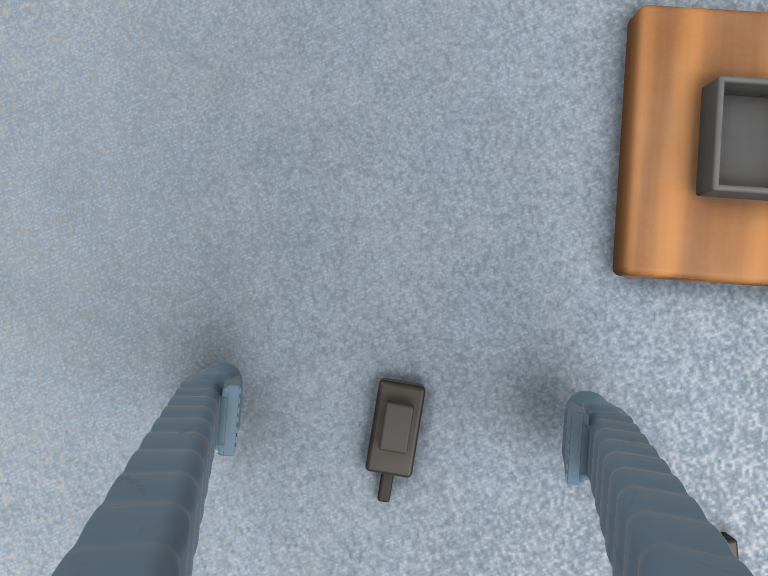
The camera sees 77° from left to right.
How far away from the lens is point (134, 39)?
319 mm

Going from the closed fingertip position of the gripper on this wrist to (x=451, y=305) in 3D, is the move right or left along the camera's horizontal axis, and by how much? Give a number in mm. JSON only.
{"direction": "right", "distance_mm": 34}

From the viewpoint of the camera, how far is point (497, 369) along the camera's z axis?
0.310 meters

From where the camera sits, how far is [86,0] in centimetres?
32.0

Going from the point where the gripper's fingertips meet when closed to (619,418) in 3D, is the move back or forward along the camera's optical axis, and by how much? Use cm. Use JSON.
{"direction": "back", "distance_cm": 4.1}

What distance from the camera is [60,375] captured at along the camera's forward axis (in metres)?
0.315

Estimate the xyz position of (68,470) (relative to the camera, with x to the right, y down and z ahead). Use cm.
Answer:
(-20.6, 11.9, 31.3)

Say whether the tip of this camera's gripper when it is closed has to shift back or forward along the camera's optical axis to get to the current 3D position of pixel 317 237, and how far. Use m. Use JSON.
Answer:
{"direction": "forward", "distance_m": 0.021}

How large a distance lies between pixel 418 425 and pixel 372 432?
0.096 ft

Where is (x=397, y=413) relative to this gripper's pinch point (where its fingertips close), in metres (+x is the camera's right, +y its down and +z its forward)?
(-0.002, -0.001, -0.001)

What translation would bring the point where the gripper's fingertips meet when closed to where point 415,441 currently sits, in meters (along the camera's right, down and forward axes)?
(0.009, 0.018, 0.007)

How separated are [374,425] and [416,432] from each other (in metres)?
0.027

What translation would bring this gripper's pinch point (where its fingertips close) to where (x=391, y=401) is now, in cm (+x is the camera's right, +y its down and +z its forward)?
(-0.6, -0.8, 0.2)

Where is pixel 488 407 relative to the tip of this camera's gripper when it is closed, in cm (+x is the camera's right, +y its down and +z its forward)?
(5.7, 0.0, 1.7)

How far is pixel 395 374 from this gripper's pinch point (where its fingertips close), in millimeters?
28

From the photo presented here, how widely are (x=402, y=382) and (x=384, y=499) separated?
0.245 ft

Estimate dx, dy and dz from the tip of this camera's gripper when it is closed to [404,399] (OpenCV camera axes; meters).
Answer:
(0.003, -0.008, 0.007)

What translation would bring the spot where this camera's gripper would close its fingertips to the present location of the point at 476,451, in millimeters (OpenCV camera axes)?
(49, 28, 16)

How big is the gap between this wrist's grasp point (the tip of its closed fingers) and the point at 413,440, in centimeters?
2.0

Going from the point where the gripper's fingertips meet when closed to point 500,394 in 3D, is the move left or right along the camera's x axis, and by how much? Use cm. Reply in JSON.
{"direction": "right", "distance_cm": 6.5}
